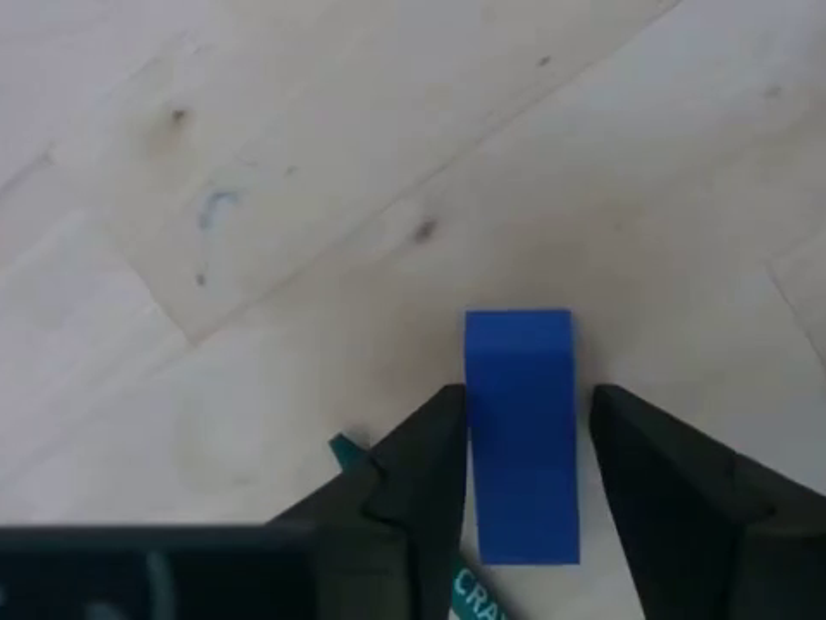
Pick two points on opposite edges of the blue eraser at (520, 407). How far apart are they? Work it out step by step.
Real size: about 4.3 cm
Edges: (518, 311), (524, 564)
Size in pixels = sqrt((524 - 518)^2 + (564 - 311)^2) = 253 px
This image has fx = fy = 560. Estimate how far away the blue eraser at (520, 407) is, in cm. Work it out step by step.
Distance from the camera = focal length * real size / size in pixels = 560 * 4.3 / 253 = 9.5 cm
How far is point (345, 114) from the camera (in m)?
0.09
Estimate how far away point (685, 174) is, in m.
0.09
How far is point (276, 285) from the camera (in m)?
0.10
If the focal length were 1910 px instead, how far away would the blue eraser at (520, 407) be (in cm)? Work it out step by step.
Distance from the camera = focal length * real size / size in pixels = 1910 * 4.3 / 253 = 32.5 cm
